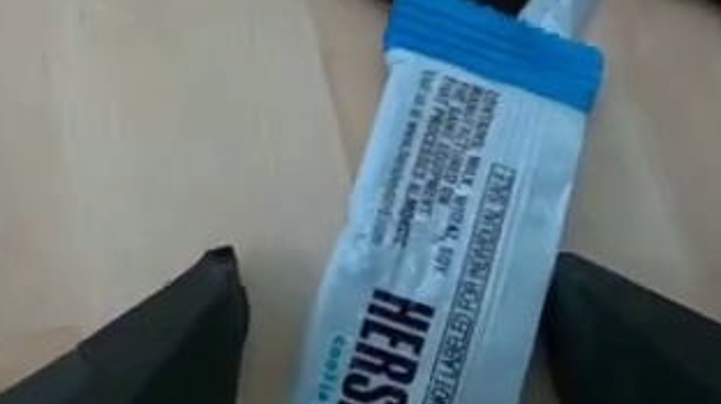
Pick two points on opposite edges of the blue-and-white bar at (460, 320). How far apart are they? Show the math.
Actual span ≈ 3.0 cm
Endpoints: (325, 275), (535, 346)
Span in pixels = √((535 − 325)² + (346 − 275)²) = 222 px
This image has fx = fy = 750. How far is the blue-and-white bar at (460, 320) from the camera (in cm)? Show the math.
Depth = focal length × actual span / span in pixels = 750 × 3.0 / 222 = 10.1 cm
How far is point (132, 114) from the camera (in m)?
0.12
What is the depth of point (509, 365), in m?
0.10
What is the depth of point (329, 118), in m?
0.12
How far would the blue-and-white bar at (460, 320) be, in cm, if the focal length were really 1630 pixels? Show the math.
Depth = focal length × actual span / span in pixels = 1630 × 3.0 / 222 = 22.0 cm
